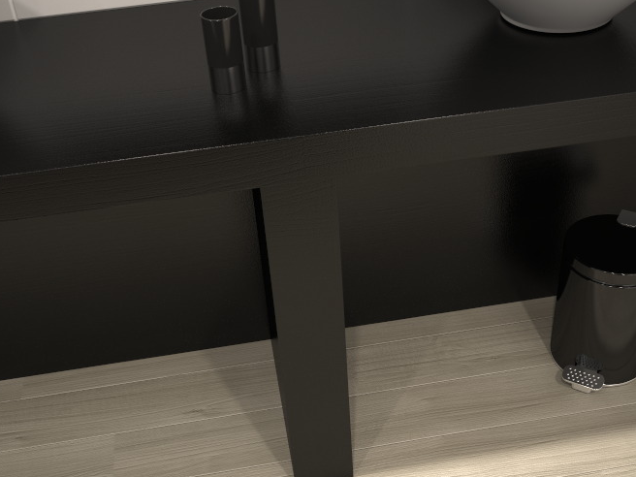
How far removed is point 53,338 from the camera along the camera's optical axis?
210cm

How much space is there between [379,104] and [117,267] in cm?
87

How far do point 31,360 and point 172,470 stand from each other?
50cm

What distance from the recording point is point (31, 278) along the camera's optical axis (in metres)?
1.99

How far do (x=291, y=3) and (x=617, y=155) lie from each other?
0.86 metres

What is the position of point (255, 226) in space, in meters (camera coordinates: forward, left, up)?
(2.00, 0.15, 0.03)

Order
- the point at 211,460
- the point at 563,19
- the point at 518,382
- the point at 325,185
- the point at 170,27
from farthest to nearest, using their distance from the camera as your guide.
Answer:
1. the point at 518,382
2. the point at 211,460
3. the point at 170,27
4. the point at 563,19
5. the point at 325,185

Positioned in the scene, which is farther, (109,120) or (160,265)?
(160,265)

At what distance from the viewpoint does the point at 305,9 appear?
1774mm

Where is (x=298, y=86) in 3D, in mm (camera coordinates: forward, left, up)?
(1485, 34, 263)

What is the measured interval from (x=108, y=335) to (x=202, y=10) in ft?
2.74

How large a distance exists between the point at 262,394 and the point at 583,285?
0.78 meters

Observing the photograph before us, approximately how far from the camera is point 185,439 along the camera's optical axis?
1962mm

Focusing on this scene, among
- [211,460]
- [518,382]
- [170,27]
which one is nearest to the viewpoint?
[170,27]

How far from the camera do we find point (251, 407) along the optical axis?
6.66ft

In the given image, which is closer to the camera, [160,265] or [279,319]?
[279,319]

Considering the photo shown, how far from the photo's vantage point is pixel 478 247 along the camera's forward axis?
215 centimetres

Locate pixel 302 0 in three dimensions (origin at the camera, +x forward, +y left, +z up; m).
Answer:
(1.81, 0.03, 0.50)

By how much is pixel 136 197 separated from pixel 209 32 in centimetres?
30

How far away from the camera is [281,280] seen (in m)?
1.51

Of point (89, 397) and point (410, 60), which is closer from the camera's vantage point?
point (410, 60)

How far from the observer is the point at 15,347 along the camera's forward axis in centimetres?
210

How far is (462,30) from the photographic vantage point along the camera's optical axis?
5.37 ft
